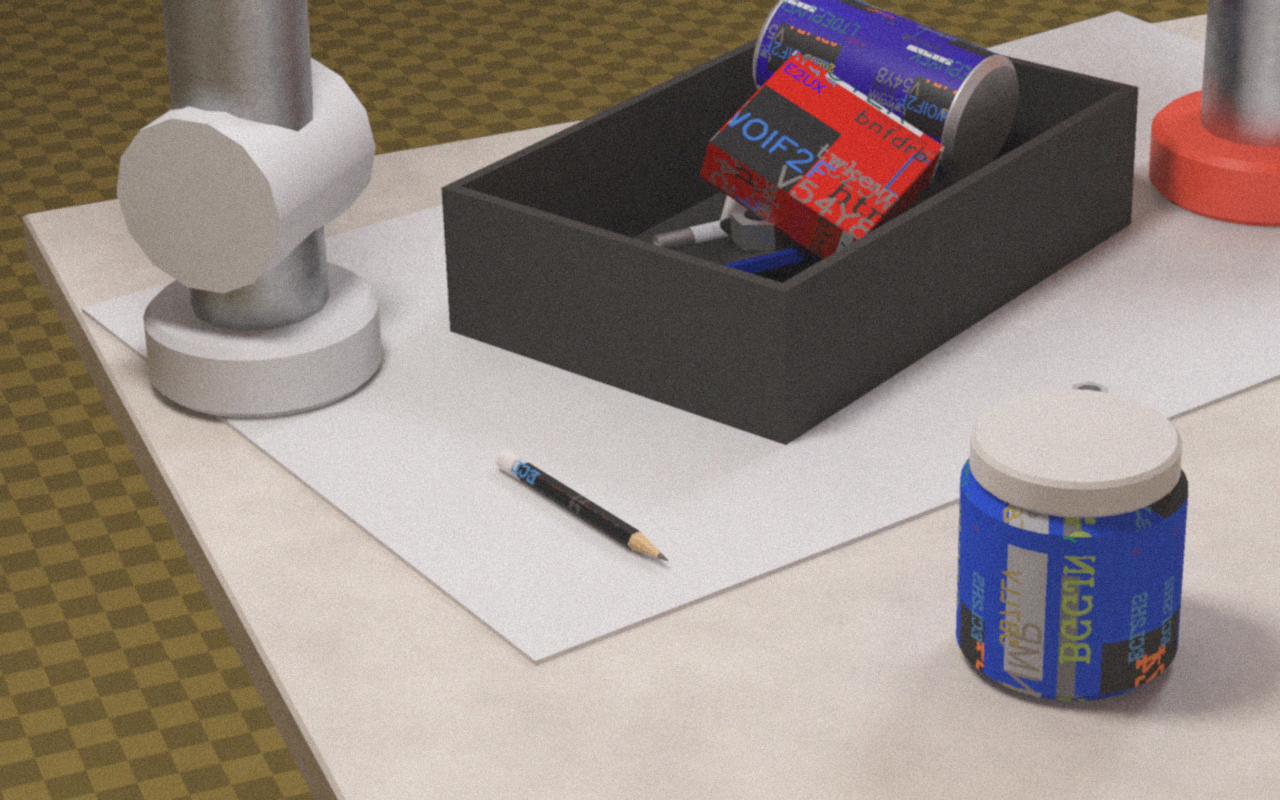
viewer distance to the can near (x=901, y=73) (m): 1.4
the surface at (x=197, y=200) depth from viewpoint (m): 1.3
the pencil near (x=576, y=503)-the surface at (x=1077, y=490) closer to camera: surface at (x=1077, y=490)
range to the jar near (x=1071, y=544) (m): 1.1
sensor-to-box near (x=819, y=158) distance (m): 1.4
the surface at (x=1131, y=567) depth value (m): 1.1
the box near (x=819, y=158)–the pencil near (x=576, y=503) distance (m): 0.2
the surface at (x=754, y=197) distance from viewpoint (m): 1.4
